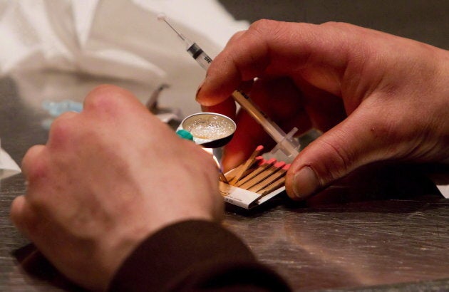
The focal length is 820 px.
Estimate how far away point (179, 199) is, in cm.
35.4
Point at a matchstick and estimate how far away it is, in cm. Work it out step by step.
Position in the image: (261, 176)
Endpoints: (239, 187), (284, 162)
Span in the image = sqrt((284 - 239)^2 + (187 - 162)^2) = 51 px
Real span ≈ 2.9 cm
Distance from the camera = focal length * real span / span in the image = 820 * 2.9 / 51 = 46.6 cm
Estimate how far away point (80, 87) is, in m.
0.611
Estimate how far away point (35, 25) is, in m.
0.639
